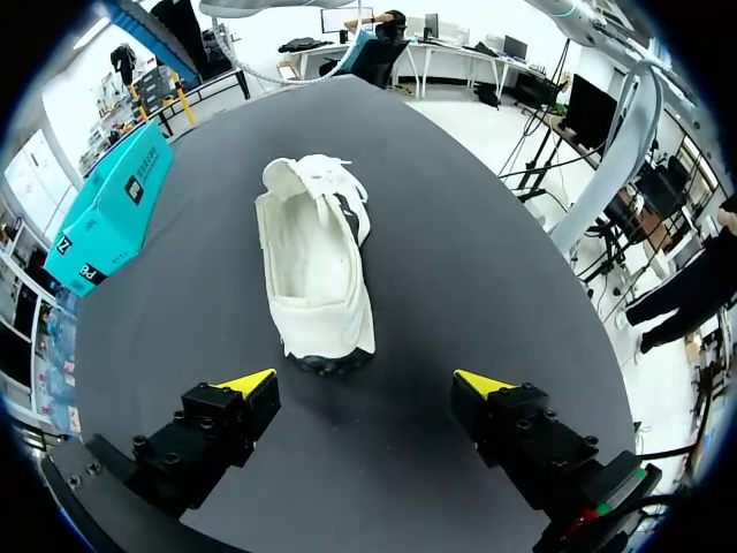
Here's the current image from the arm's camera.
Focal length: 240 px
**is point [440, 107] behind the shoe at [312, 271] depth-wise
Format: JSON**
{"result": true}

**Point [197, 285] — depth (metres)? Format: JSON**
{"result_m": 0.278}

**Estimate the camera's range to point [521, 165]. Report lengths in metres. Format: JSON**
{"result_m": 1.625}

**Give me the depth of point [387, 107]. Report lengths in metres. Format: JSON**
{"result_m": 0.507}

**Where along the depth axis is point [177, 227], counting from the camera (metres)? Format: JSON**
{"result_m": 0.335}

**Find the depth of point [264, 324]. Report lengths in metres. Format: JSON**
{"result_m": 0.254}

**Depth of point [410, 99] from the viewer (metres)? Format: JSON**
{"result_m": 2.237}

**Give me the direct distance from point [387, 107] to the shoe at [312, 271]. Report lengths in metres. Format: JSON**
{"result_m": 0.551}

